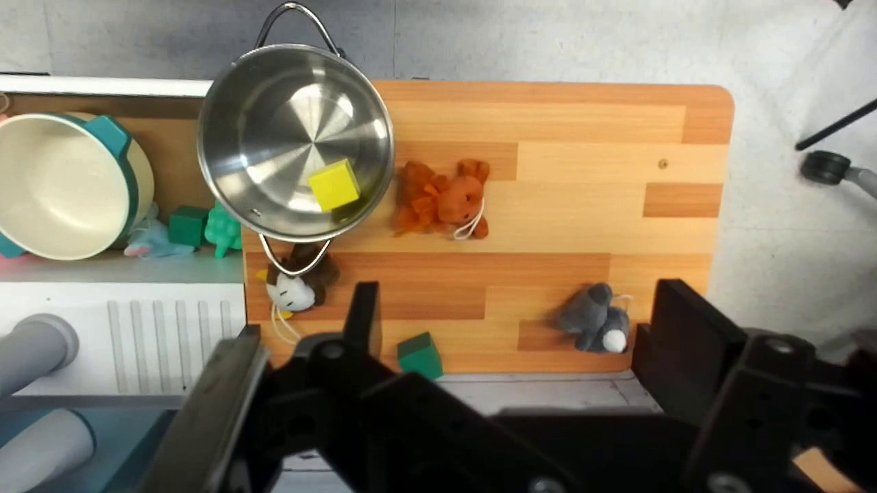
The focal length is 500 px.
Operator: gripper aperture needed for the yellow cube?
Robot: I'd estimate 3.4 centimeters.
Operator: Next, the distance between the yellow cube @ (x=334, y=185) and the rust-orange plushy @ (x=449, y=199).
Robot: Around 8.8 centimeters.
